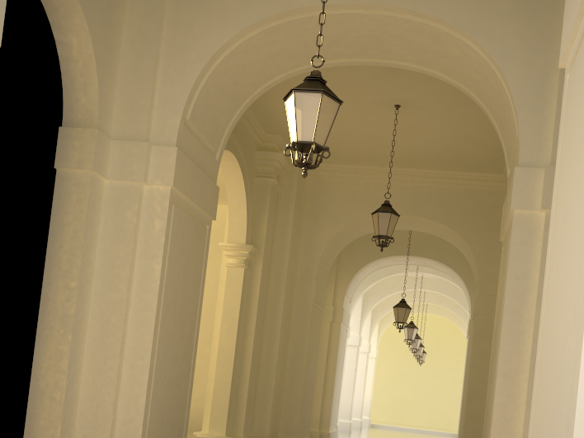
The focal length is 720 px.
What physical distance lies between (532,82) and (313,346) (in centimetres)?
1017

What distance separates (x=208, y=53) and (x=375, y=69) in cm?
413

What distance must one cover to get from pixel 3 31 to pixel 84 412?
3.70 metres

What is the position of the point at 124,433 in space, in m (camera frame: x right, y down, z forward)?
(-1.79, 2.25, 7.50)

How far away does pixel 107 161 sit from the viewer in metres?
8.10

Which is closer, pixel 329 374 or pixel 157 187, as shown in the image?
pixel 157 187

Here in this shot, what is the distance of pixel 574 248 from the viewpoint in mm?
3089

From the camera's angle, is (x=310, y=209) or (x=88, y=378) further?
(x=310, y=209)

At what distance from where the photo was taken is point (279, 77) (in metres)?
9.54

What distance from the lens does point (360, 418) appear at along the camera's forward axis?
32.0m

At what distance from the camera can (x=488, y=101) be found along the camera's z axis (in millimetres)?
8612

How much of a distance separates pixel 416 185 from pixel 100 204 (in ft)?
31.4

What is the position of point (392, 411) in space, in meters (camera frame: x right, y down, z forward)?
(5.81, 11.04, 40.69)

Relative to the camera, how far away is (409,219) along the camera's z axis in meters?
16.5

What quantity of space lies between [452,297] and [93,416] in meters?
23.0

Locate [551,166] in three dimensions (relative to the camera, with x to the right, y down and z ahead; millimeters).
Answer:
(2519, -509, 7138)

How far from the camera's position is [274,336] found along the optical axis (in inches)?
593

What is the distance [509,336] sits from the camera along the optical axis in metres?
6.94

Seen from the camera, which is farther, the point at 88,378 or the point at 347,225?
the point at 347,225

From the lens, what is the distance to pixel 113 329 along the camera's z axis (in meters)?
7.70

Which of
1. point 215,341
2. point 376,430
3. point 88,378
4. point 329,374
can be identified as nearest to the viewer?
point 88,378

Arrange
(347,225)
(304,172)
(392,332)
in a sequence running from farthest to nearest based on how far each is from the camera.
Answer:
(392,332)
(347,225)
(304,172)

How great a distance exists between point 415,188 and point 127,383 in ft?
32.9
